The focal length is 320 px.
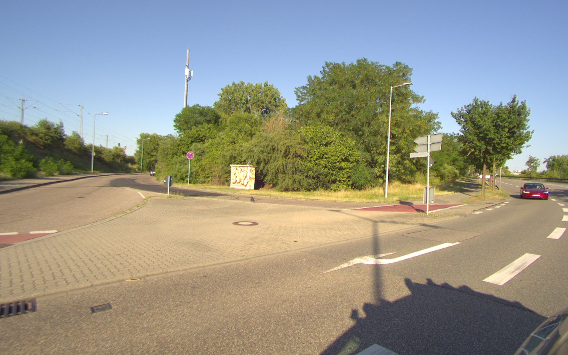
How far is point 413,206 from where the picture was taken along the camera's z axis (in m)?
18.5

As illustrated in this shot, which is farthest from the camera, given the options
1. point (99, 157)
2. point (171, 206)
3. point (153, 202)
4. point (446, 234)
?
point (99, 157)

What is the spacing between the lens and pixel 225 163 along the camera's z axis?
99.1 feet

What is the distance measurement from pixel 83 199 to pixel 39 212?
4019 mm

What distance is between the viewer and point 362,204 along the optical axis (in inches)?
725

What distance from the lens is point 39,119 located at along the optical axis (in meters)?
49.3

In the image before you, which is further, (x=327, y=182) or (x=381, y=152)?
(x=381, y=152)

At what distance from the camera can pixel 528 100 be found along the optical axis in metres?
23.8

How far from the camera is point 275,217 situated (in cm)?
1088

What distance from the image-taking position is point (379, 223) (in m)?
10.3

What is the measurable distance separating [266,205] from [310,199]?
25.5ft

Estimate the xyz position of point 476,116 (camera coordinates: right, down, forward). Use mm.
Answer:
(16084, -4899, 26321)

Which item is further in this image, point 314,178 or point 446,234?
point 314,178

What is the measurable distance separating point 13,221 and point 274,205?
931 centimetres

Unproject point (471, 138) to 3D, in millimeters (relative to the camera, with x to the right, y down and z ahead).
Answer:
(14251, -2882, 23915)

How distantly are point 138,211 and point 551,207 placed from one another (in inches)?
848

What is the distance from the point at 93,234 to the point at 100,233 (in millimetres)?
155

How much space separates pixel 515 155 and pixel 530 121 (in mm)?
18647

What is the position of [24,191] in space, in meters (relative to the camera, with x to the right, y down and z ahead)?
(-12.27, 0.64, 15.11)

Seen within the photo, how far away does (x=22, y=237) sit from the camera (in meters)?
6.69

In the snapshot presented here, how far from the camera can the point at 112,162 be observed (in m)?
77.0

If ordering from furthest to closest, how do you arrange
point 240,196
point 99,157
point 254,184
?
point 99,157, point 254,184, point 240,196
